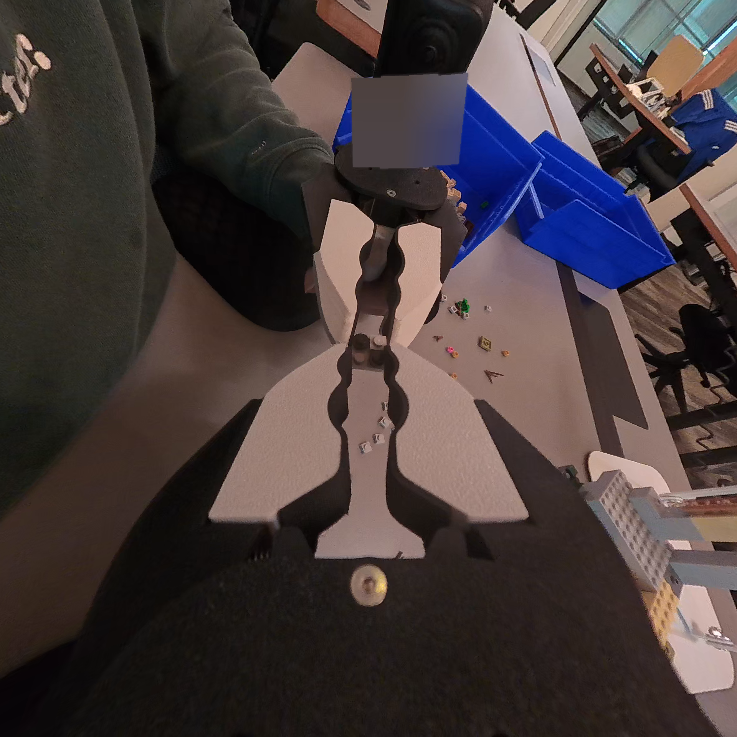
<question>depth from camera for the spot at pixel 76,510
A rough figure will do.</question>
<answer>About 17 centimetres</answer>
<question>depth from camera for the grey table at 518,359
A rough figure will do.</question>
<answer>About 42 centimetres</answer>
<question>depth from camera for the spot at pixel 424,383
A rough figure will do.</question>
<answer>About 10 centimetres</answer>
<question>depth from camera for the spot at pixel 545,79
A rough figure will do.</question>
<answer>About 103 centimetres</answer>
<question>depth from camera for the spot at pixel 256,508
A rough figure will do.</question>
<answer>About 6 centimetres</answer>
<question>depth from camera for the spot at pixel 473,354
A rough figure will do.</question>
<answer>About 38 centimetres</answer>
